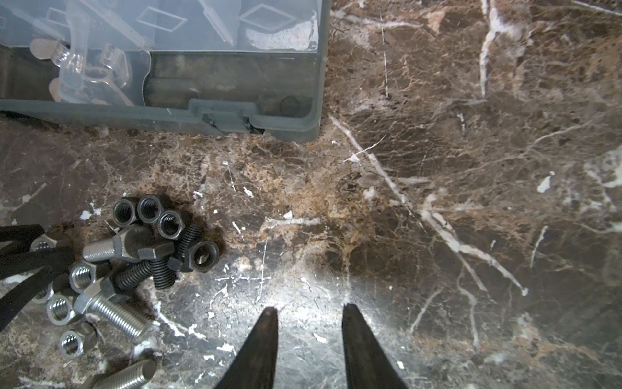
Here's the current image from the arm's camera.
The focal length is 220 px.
How far are the fingers' ends from the hex nut near x=78, y=339?
[a] 11.9 cm [b] 6.8 cm [c] 20.6 cm [d] 3.9 cm
=> c
How distant is the round silver nut near x=173, y=220 from the gripper fingertips?
[a] 13.5 cm [b] 8.7 cm
=> a
